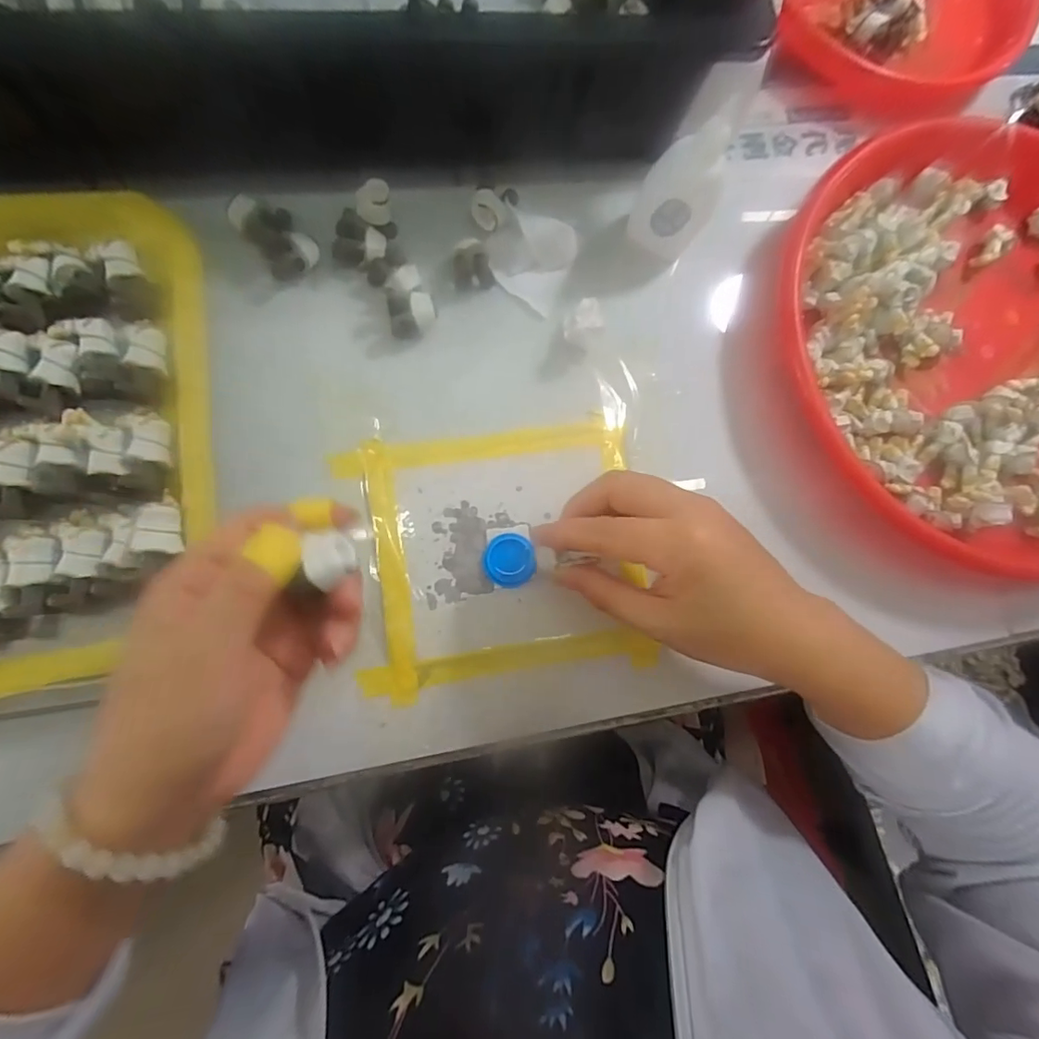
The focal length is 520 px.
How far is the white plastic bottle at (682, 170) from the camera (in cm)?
29.5
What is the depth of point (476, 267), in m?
0.303
